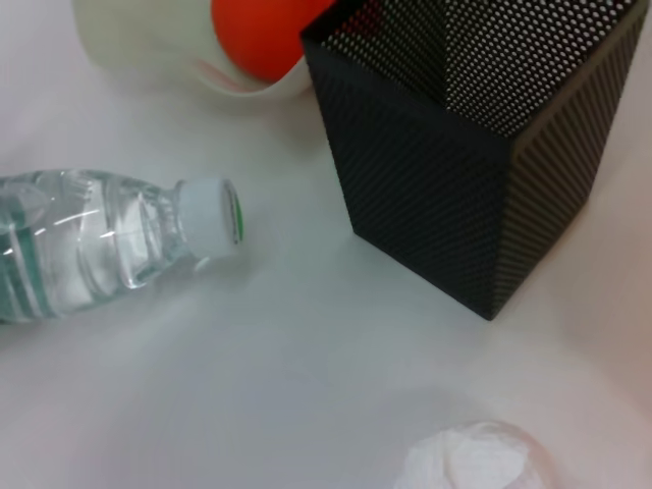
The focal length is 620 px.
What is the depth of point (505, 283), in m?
0.225
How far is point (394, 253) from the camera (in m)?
0.256
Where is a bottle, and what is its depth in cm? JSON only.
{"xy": [93, 255], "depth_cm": 24.4}
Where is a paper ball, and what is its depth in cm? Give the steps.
Pixel: (475, 463)
Edge pixels: (408, 455), (548, 455)
Apparent span = 548 - 408 = 140 px
Physical span ≈ 4.8 cm
Depth = focal length * physical span / apparent span = 620 * 4.8 / 140 = 21.3 cm
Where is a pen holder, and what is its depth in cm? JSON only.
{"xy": [479, 172], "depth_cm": 16.6}
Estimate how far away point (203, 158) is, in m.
0.310
